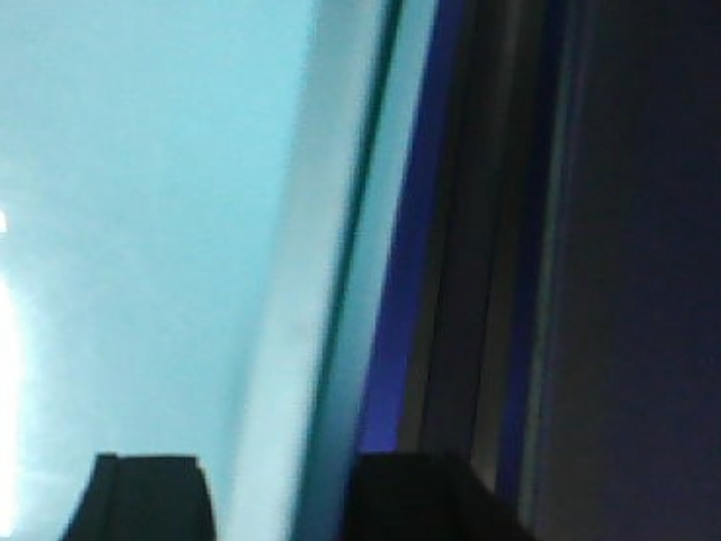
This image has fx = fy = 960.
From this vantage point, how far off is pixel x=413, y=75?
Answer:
5.2 in.
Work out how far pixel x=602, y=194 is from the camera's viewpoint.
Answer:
9.0 in.
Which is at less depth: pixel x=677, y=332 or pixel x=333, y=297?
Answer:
Pixel x=333, y=297.
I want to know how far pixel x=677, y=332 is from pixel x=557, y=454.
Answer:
1.5 in.
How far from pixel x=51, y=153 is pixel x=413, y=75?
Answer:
4.2 in.
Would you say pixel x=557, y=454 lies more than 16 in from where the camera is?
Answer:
No.
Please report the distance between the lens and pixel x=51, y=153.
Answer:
8.2 in.
